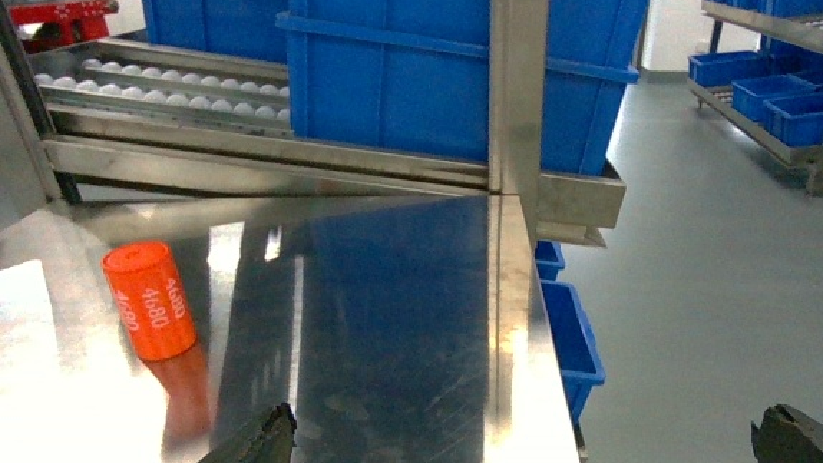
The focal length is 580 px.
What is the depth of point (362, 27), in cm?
73.9
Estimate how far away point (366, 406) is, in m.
0.409
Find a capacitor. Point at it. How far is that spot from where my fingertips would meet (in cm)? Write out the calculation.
Where the fingertips would meet: pixel (519, 422), depth ≈ 10.1 cm
Capacitor: pixel (148, 300), depth ≈ 42.4 cm
Forward = object depth - fingertip depth = 42.4 - 10.1 = 32.3 cm
Right of the fingertips ≈ -24.6 cm
Down from the fingertips ≈ -1.7 cm
Straight-line distance = √(forward² + right² + down²) = √(32.3² + (-24.6)² + (-1.7)²) = 40.6 cm
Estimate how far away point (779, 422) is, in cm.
9.2
